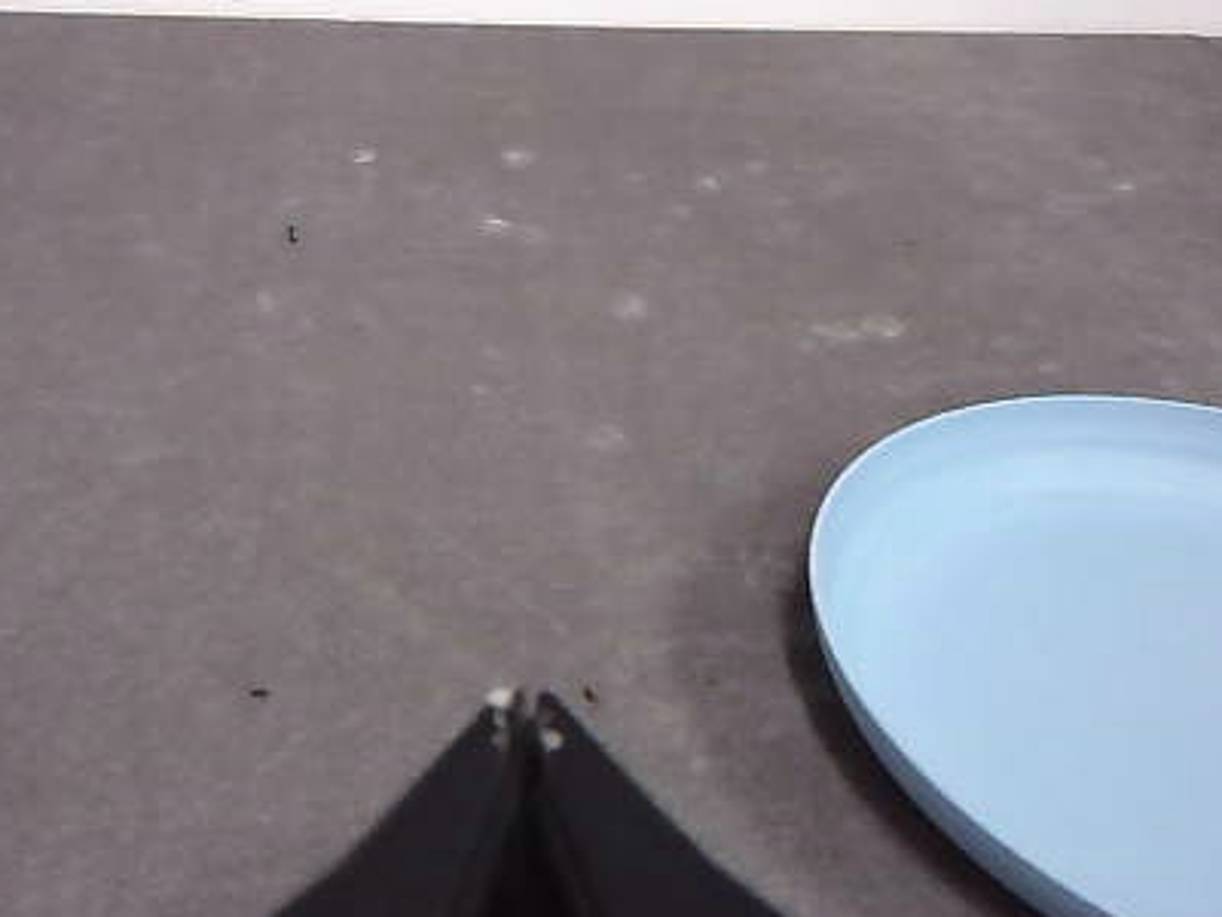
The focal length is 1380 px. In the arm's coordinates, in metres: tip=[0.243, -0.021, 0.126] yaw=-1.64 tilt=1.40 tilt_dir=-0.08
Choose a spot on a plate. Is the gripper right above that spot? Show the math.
Plate: at (1156, 643)
Spot straight below the gripper: below the picture
Error right in the picture ≈ 0.156 m
Error up in the picture ≈ 0.176 m
Picture right, in the arm's axes = (cos(yaw), sin(yaw)) = (cos(-1.64), sin(-1.64)) = (-0.069, -0.998)
Picture up, in the arm's axes = (-sin(yaw), cos(yaw)) = (0.998, -0.069)
Move = error right × picture right + error up × picture up = 0.156 × (-0.069, -0.998) + 0.176 × (0.998, -0.069) = (0.165, -0.168) m
Target = tip + move = (0.243, -0.021) + (0.165, -0.168) = (0.408, -0.189) m
Length of the move = √(0.165² + (-0.168)²) = 0.235 m
Lined up (within 0.02 m)? 0.235 ≥ 0.02, so no
